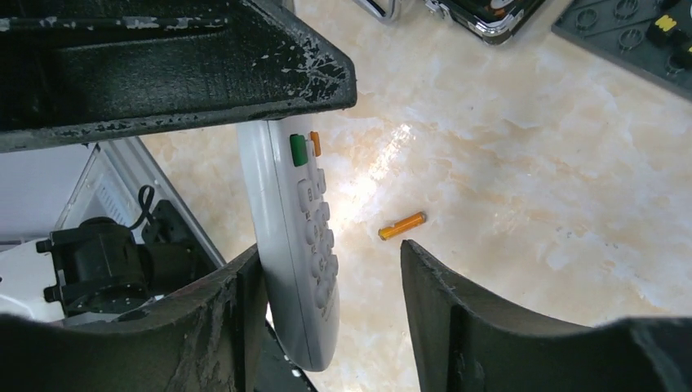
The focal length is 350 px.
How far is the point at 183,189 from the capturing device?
47.3 centimetres

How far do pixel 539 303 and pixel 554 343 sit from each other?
25.4 centimetres

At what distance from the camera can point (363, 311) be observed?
13.05 inches

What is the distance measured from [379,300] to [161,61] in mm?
280

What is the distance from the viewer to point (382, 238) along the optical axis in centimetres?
31.8

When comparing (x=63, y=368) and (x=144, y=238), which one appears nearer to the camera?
(x=63, y=368)

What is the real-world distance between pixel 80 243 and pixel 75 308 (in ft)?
0.192

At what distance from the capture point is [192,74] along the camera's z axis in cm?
8.9

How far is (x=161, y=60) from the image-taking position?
8.7 cm

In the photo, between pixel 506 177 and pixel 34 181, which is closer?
pixel 506 177

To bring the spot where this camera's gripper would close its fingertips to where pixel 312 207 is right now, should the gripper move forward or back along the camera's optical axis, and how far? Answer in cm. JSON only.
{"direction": "back", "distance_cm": 3.3}

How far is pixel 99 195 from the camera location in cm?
57.2

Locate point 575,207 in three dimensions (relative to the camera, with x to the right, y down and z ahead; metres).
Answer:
(0.166, 0.007, 0.254)

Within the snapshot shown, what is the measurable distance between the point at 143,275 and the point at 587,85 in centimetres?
43.6

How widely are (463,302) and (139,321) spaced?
0.069 metres

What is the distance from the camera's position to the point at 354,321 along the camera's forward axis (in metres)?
0.335

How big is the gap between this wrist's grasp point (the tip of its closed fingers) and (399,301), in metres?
0.188

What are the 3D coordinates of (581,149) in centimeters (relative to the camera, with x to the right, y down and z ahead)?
(17.1, -3.5, 25.4)

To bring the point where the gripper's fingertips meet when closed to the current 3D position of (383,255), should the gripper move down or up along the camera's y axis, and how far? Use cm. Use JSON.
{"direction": "down", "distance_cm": 3.2}

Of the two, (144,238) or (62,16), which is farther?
(144,238)

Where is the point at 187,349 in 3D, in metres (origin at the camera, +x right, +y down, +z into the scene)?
(-0.029, 0.028, 0.064)

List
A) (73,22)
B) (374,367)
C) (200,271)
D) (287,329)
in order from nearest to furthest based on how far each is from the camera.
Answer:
1. (73,22)
2. (287,329)
3. (374,367)
4. (200,271)

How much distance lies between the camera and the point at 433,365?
95 mm

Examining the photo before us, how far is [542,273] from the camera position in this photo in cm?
26.2

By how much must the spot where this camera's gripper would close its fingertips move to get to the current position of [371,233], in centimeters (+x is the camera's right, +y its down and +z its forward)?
(2.8, 1.3, 18.3)

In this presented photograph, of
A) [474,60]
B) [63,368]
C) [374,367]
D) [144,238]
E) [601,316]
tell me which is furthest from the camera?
[144,238]

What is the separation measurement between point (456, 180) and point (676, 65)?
0.156m
